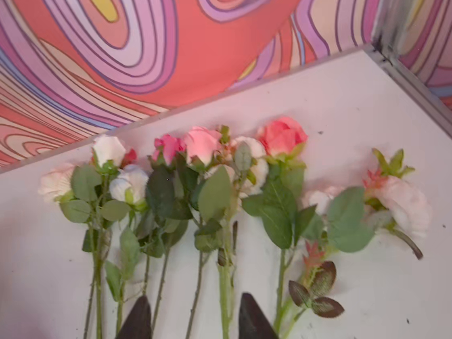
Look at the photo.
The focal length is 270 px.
What's the camera's distance to the green stem located at x=204, y=257?
[A] 23.6 centimetres
[B] 35.9 centimetres
Answer: B
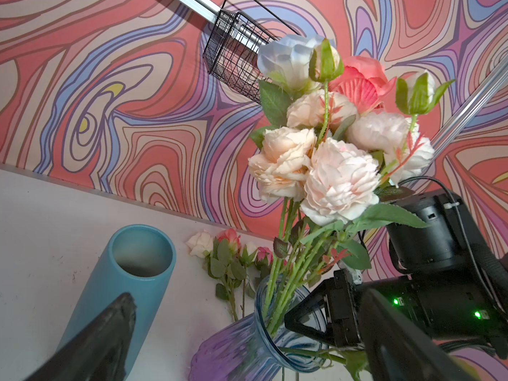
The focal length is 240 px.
What's the camera's distance to the white flower located at x=342, y=181?
[A] 11.8 centimetres
[B] 19.3 centimetres
[C] 31.5 centimetres
Answer: B
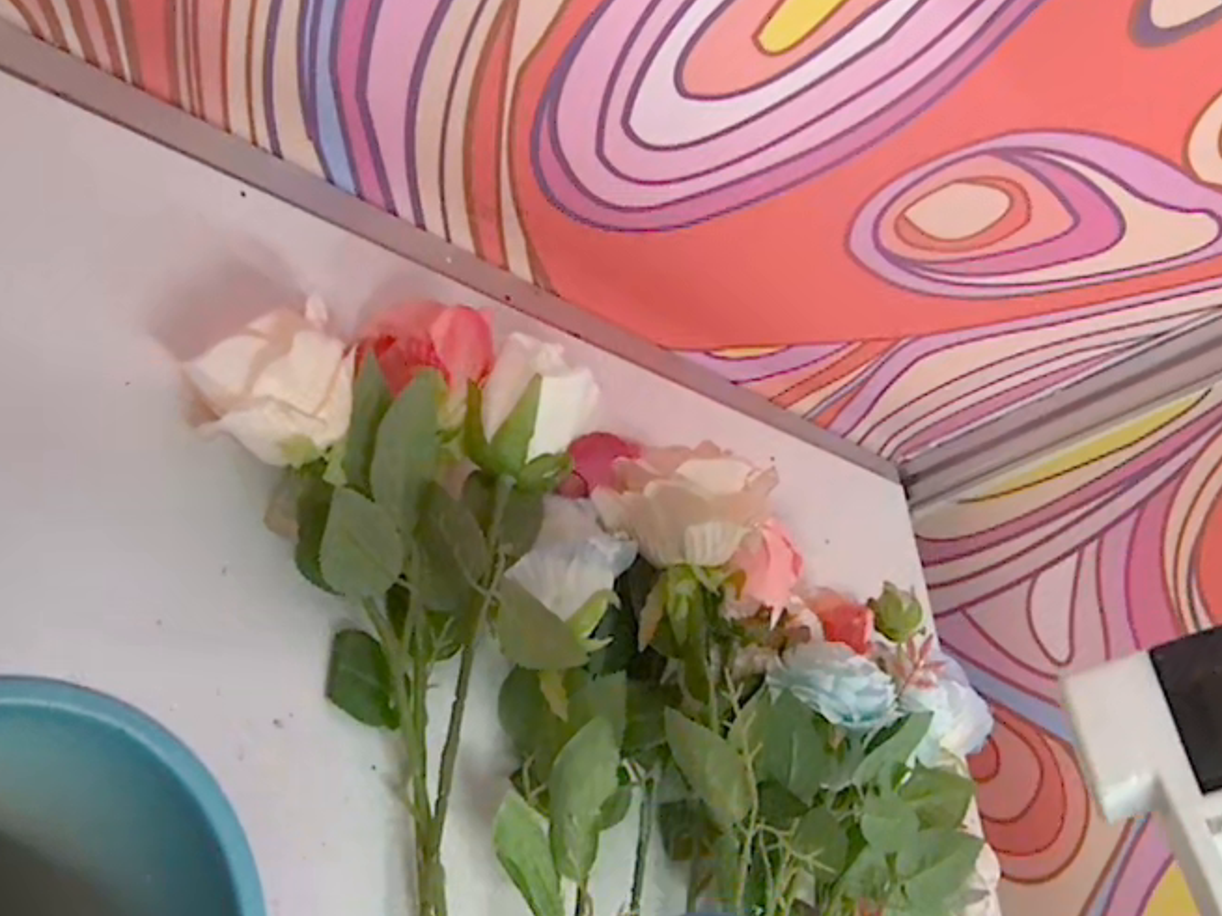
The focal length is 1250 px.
What's the camera's distance to the white flower located at x=271, y=381?
[A] 45.2 centimetres
[B] 68.3 centimetres
[C] 103.2 centimetres
[D] 29.9 centimetres
Answer: A
